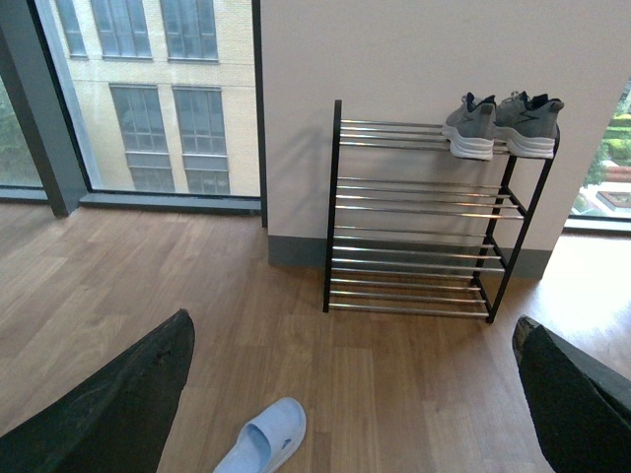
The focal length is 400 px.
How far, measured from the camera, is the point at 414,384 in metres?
0.892

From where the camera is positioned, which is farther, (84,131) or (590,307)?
(84,131)

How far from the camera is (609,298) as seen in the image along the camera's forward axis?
1165 mm

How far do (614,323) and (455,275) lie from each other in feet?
1.413

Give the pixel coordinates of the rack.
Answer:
(333, 217)

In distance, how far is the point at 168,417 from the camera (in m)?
0.086

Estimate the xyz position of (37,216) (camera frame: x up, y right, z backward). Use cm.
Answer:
(10.1, -112.9, -158.6)

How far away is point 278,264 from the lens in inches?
51.16

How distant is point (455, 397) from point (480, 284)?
1.292ft

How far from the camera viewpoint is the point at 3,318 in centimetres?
107.5

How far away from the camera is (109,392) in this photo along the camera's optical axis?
70 mm

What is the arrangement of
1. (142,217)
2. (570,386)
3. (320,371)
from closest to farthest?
(570,386)
(320,371)
(142,217)

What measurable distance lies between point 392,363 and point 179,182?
3.899 ft

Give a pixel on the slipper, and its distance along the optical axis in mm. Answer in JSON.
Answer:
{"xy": [264, 440], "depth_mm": 728}

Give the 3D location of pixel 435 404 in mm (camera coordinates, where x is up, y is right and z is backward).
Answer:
(-355, 261, -849)

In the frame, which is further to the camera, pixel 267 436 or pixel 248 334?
pixel 248 334

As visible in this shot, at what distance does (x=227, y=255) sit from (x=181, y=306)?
0.278 meters

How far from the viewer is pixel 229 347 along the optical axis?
98.6cm

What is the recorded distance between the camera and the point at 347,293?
112.7cm
